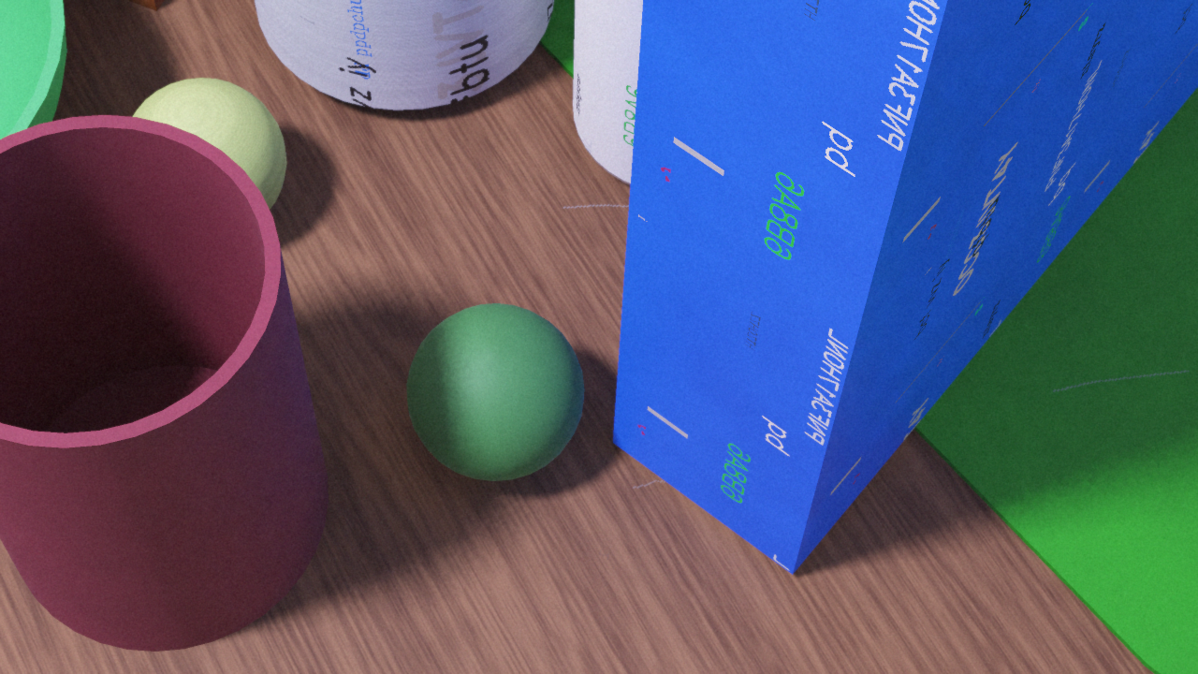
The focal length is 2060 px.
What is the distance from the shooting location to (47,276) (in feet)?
1.458

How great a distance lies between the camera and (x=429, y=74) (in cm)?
51.6

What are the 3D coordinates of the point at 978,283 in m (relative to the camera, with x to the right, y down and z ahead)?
(0.082, -0.012, 0.447)

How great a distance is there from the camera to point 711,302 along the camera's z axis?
1.327ft

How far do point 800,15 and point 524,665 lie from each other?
19.6cm

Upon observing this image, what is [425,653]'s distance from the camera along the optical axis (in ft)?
1.519

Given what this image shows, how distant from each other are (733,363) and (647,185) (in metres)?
0.048

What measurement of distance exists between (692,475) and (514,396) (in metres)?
0.047

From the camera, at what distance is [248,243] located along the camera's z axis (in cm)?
42.2

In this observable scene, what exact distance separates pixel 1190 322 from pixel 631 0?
16.4 cm

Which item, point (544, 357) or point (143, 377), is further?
point (143, 377)

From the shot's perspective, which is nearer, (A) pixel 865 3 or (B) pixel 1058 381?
(A) pixel 865 3

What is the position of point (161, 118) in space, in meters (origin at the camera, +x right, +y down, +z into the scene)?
(-0.104, -0.052, 0.487)

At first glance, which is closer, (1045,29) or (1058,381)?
(1045,29)

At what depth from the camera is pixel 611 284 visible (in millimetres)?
512

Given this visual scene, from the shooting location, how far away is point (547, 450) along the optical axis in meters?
0.463

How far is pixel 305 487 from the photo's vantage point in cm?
44.9

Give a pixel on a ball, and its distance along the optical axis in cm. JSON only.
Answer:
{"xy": [495, 392], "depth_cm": 45.3}
